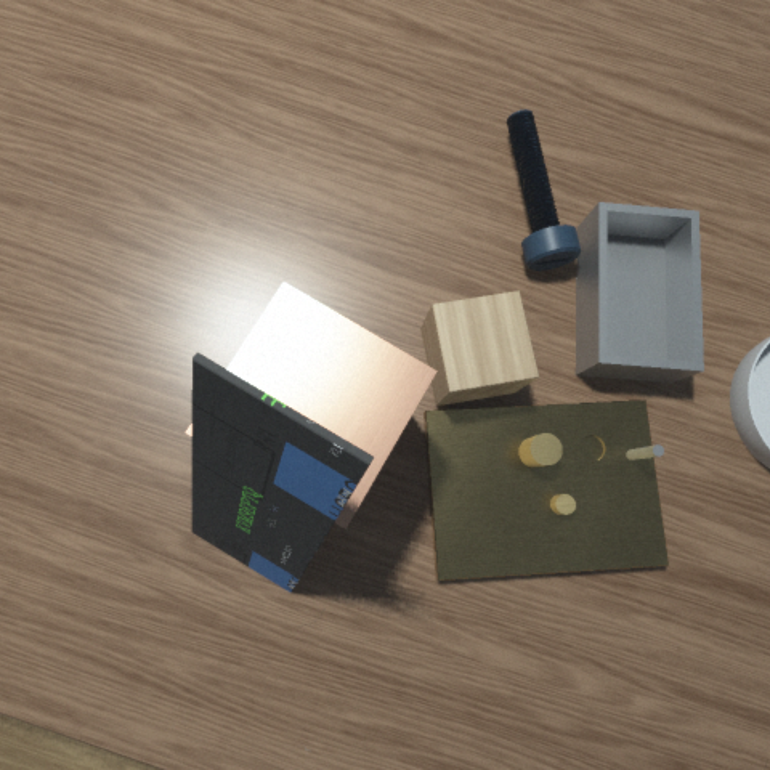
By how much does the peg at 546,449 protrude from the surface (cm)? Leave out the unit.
2.6
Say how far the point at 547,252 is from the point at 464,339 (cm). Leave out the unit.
9.4
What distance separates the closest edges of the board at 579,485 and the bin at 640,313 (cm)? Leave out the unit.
1.6
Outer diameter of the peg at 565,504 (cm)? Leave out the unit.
1.3
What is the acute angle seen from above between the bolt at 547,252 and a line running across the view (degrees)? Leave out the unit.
80
